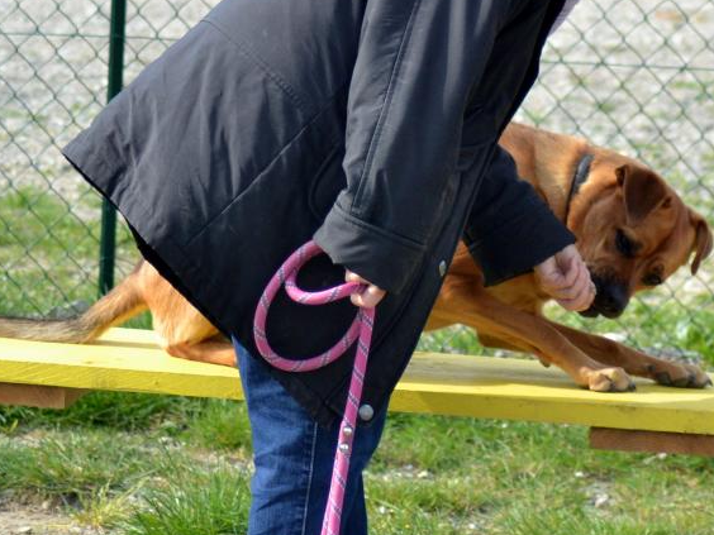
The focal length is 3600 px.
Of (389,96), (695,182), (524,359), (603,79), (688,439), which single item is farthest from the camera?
(603,79)

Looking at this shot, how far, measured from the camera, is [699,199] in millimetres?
15990

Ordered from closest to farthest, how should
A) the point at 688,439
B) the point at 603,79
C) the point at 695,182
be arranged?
1. the point at 688,439
2. the point at 695,182
3. the point at 603,79

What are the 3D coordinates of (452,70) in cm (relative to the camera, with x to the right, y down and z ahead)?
(15, -32, 582)

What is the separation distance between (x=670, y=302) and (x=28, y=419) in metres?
2.92

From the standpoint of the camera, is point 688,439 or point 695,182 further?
point 695,182

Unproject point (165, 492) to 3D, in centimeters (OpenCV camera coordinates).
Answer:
(-49, 58, 926)

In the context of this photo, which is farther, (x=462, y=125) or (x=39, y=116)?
(x=39, y=116)

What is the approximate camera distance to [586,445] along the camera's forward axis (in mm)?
10672

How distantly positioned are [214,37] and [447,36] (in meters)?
0.66

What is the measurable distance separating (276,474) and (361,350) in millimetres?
391

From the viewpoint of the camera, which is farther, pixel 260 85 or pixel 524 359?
pixel 524 359

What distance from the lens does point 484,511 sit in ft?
32.4

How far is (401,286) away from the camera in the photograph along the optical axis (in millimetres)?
6075

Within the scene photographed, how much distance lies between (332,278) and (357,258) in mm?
497

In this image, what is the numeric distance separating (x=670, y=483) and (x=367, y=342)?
13.3 feet

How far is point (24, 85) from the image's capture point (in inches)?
736

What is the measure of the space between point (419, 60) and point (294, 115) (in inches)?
16.7

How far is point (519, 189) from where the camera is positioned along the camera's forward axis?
7.12 m

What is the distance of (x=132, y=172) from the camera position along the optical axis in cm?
639

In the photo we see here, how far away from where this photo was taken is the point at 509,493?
10040 mm

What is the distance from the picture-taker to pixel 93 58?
60.3 feet

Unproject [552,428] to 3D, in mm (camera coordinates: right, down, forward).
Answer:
(592, 487, 10894)
